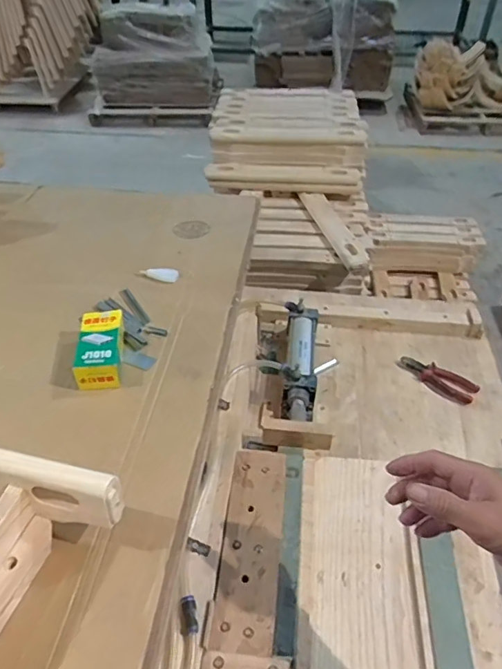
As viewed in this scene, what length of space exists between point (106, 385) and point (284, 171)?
108.1cm

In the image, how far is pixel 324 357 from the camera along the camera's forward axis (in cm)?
106.9

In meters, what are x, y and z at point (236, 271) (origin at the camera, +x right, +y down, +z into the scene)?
(-0.028, -0.122, 0.976)

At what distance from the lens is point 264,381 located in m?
1.00

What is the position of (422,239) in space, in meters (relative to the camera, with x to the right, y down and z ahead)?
(0.686, -0.379, 2.006)

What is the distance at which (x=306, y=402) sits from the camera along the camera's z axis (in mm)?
903

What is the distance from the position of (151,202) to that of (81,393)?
53.5 cm

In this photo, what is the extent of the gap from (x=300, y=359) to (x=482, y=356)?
39.9 cm

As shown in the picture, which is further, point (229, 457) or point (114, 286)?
point (114, 286)

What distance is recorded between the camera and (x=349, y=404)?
96.0 centimetres

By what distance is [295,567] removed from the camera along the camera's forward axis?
712mm

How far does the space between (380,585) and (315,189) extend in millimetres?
1232

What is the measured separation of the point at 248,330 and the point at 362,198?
804 mm

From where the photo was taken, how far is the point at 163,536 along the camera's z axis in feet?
1.96

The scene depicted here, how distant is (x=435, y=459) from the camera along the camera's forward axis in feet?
1.64

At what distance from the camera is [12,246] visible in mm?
1043

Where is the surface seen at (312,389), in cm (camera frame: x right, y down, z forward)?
(11.1, 9.9, 90.9)

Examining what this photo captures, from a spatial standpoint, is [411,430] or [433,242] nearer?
[411,430]

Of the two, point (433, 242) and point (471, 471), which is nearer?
point (471, 471)

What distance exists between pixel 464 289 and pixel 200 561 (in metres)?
1.69

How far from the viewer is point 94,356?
0.75m

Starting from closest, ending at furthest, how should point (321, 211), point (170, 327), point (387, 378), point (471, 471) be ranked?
point (471, 471) → point (170, 327) → point (387, 378) → point (321, 211)

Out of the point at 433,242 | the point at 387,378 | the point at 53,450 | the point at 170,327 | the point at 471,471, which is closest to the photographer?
the point at 471,471
